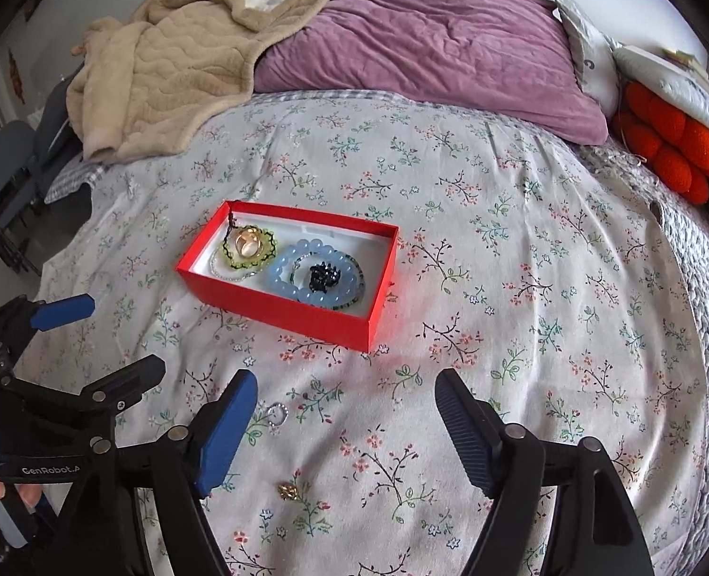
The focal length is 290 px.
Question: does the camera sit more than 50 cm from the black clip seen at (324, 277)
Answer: no

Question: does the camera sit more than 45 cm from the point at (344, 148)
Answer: no

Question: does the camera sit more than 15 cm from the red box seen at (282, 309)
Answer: yes

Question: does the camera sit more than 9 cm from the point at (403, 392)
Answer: yes

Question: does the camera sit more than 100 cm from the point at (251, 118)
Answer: no

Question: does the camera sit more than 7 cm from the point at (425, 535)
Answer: yes

